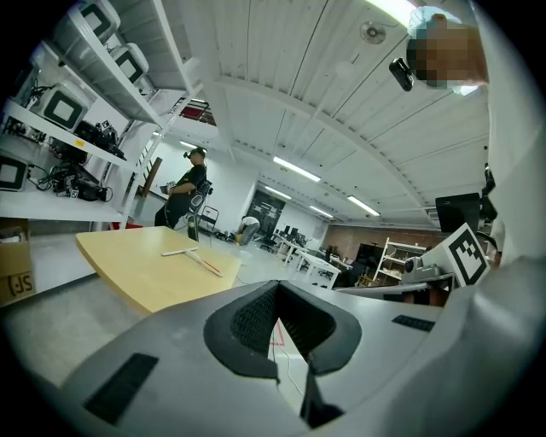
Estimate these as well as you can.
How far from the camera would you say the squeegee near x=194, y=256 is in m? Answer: About 0.55 metres.
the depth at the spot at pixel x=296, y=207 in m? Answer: About 4.80 metres.
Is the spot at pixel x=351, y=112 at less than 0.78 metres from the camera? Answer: No.
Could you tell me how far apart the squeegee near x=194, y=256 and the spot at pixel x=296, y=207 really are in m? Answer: About 4.46 metres.
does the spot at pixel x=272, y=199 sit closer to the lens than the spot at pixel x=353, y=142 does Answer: No.
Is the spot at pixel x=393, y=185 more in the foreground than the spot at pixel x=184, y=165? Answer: Yes.
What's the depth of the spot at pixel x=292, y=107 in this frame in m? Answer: About 1.56 metres.
